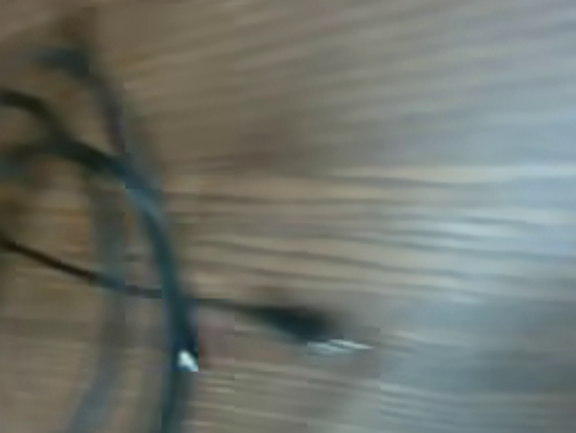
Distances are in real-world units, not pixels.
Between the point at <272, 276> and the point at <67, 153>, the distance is 13 centimetres.
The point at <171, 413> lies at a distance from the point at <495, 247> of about 17 centimetres.
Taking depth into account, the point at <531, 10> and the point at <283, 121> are 11 centimetres apart.
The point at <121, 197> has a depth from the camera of 36 centimetres.
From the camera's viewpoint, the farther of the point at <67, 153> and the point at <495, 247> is the point at <67, 153>.
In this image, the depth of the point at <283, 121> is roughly 33 centimetres.
